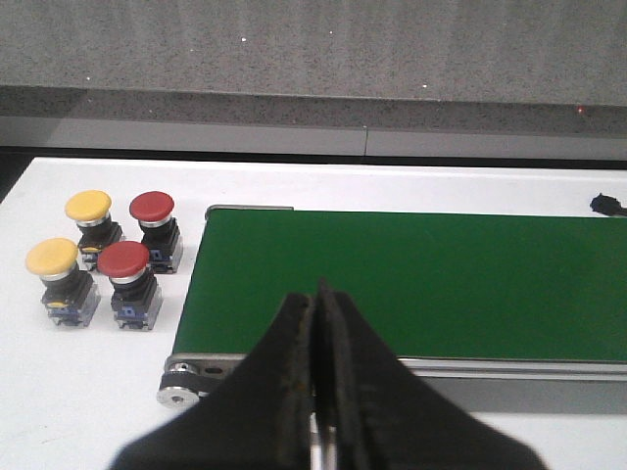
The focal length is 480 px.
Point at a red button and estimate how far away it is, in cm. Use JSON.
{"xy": [153, 206], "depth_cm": 43.1}
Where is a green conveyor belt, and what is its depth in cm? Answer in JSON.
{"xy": [447, 284], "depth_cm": 37.7}
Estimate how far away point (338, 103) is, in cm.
54.9
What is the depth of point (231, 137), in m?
0.59
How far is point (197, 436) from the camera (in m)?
0.06
